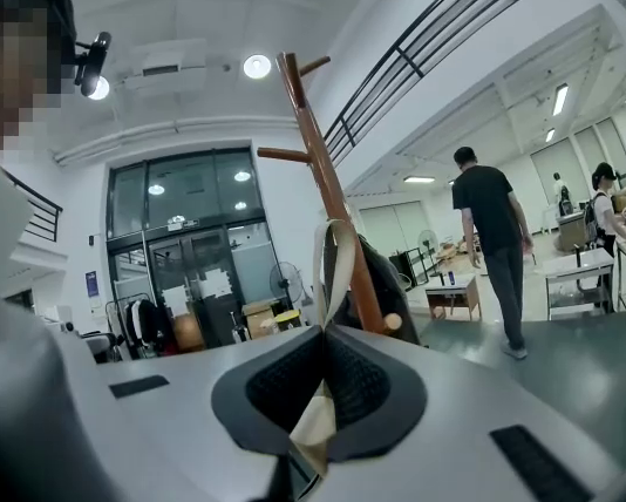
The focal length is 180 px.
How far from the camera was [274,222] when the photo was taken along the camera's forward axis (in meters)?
3.718

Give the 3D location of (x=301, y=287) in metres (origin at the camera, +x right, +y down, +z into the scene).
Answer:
(-0.238, 0.778, 3.702)

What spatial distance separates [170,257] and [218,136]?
2.872 metres

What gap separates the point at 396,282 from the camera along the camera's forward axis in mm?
263

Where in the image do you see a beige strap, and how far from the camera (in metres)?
[328,260], 0.283 metres

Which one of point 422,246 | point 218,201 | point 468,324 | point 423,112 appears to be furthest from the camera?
point 422,246

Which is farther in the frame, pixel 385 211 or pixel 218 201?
pixel 385 211

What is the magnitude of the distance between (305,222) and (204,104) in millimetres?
3724

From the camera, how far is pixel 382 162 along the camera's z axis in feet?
7.806

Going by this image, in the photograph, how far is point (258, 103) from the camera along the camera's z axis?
357.3cm

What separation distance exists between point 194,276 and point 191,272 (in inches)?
3.35

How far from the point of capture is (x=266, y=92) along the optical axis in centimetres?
329.0

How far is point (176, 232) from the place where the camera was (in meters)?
3.173

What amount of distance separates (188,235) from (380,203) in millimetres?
5129

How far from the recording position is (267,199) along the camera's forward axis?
3712mm

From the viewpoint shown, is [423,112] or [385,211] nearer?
[423,112]

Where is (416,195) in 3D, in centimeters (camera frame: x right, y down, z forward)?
(395.1, -211.3, 591.8)

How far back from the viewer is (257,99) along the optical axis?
3434 mm

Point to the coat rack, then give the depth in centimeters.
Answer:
(322, 185), 23.7 centimeters
